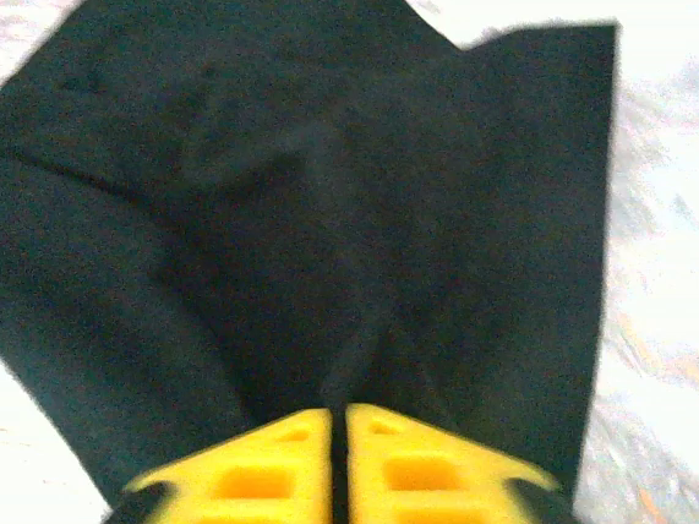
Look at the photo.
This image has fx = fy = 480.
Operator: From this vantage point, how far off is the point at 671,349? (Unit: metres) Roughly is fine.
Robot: 0.14 meters
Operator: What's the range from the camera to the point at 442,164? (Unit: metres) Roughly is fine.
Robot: 0.17 meters
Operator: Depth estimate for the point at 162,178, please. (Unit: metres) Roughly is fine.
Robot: 0.20 meters
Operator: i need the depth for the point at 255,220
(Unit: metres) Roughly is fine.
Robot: 0.19 meters
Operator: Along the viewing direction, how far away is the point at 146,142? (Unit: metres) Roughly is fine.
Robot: 0.21 meters
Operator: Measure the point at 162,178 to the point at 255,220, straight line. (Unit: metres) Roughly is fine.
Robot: 0.05 meters
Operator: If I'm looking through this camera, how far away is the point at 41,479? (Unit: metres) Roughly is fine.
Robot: 0.19 meters
